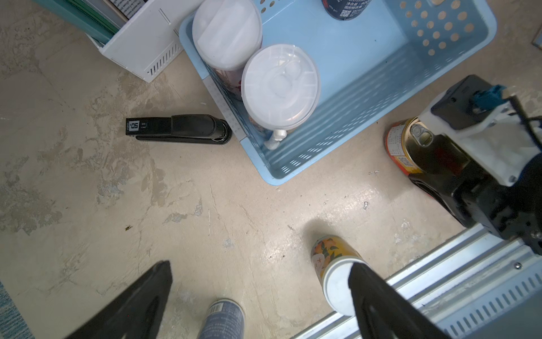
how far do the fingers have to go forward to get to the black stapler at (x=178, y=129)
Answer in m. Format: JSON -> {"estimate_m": 0.178}
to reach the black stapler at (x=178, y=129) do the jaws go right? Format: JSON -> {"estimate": false}
